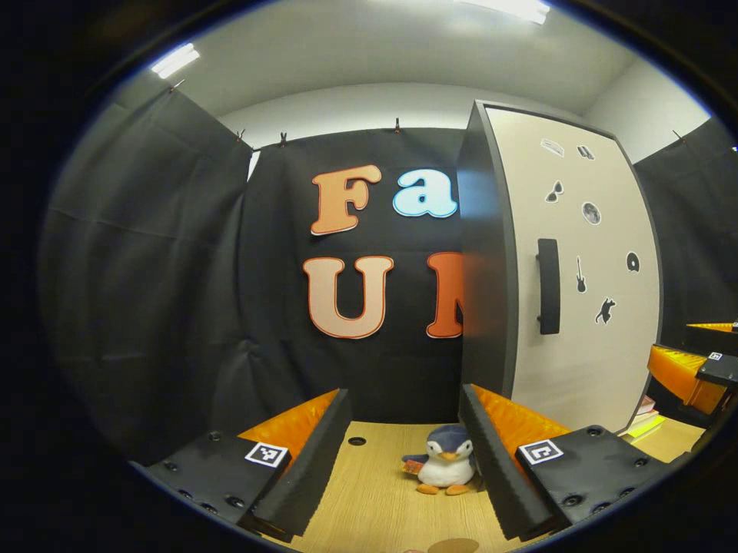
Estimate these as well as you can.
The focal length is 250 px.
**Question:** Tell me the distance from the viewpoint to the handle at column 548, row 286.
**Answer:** Roughly 252 mm from the viewpoint.

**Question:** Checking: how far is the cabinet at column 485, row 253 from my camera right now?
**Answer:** 422 mm, roughly.

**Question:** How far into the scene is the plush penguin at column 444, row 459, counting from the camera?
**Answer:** Maybe 336 mm.

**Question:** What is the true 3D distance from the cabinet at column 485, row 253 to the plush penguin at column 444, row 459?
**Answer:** I get 474 mm.

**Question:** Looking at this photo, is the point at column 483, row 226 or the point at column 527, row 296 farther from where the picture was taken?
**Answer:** I'd go with the point at column 483, row 226.

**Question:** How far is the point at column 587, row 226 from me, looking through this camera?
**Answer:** 269 mm.

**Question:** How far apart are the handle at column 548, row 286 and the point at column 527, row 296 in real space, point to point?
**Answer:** 43 mm or so.

